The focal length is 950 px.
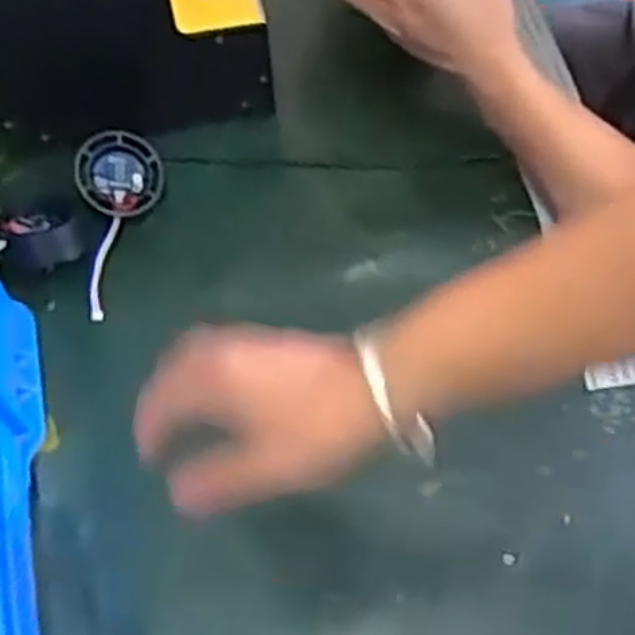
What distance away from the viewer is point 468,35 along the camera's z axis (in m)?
0.602

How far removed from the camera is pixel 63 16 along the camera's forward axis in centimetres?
60.4

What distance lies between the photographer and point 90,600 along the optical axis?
530mm

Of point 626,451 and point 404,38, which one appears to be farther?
point 404,38

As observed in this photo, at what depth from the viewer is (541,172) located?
610 millimetres

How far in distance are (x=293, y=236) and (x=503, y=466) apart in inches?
8.15

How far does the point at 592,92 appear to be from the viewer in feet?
3.118

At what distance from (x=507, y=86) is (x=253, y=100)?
6.97 inches

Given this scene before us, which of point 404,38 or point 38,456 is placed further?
point 404,38

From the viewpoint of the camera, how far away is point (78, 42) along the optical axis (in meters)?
0.620

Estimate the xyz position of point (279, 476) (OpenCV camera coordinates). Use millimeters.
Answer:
(-15, 66, 388)

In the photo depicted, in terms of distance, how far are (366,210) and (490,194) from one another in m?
0.085

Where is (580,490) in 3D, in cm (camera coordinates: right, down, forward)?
(15.8, 10.3, 55.3)

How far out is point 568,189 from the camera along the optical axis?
601 mm

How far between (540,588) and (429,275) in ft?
0.691

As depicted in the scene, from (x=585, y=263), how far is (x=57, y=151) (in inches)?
17.27

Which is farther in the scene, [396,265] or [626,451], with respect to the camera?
[396,265]

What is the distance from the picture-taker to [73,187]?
645 mm

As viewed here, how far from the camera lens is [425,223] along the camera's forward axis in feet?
2.105

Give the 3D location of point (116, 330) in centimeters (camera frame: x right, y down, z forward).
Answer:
(-12.4, 1.0, 61.8)

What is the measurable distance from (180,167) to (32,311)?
0.468 ft
